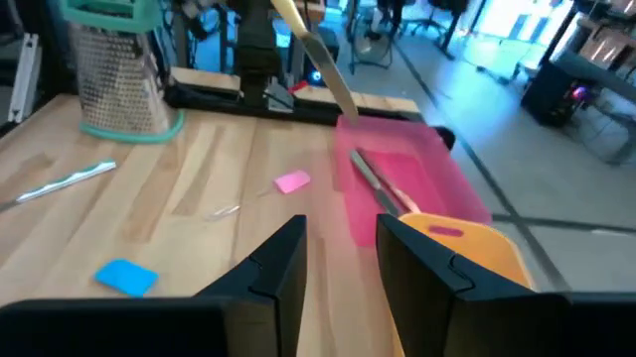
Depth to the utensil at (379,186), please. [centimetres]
53.7

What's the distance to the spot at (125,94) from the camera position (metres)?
0.500

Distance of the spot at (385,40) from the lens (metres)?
3.523

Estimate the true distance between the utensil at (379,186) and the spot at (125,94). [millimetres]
426

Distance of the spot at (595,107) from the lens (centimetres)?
285.8

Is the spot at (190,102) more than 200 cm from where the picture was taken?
no

